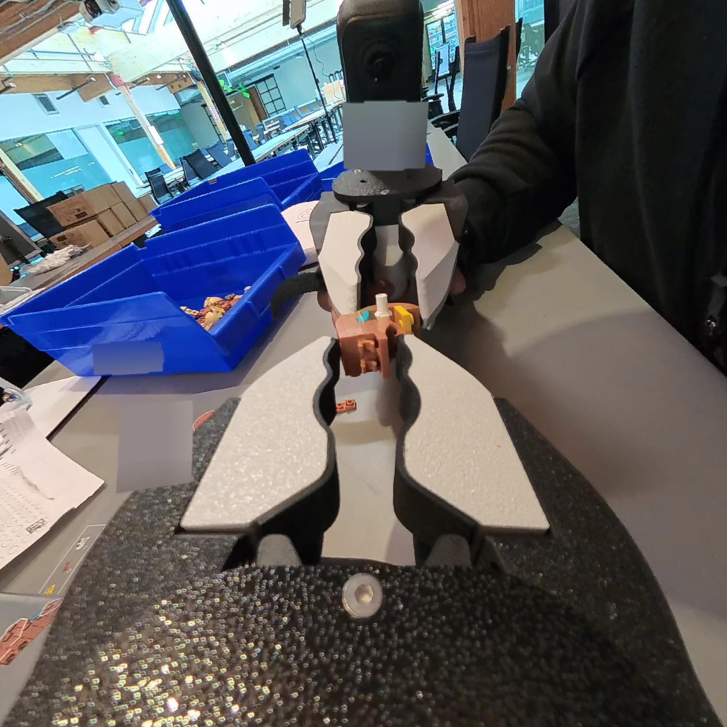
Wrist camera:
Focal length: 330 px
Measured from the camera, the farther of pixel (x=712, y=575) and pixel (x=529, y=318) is pixel (x=529, y=318).
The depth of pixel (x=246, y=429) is 0.08 m.
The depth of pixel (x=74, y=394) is 0.42 m.
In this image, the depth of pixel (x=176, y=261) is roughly 0.52 m.
